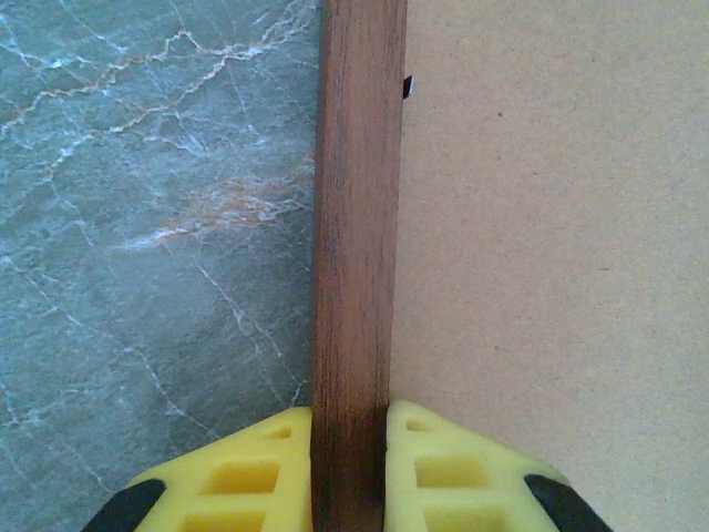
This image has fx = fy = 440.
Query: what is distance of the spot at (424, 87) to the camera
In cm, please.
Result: 9.8 centimetres.
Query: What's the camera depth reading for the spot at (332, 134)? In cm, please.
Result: 8.3 centimetres.
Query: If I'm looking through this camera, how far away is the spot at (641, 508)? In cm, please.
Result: 11.7 centimetres.
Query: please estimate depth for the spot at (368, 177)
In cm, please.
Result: 8.6 centimetres.
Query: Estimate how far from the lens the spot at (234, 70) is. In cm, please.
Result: 9.1 centimetres.
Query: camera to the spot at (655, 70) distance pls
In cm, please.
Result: 10.8 centimetres.
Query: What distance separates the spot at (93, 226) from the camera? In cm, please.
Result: 8.9 centimetres.
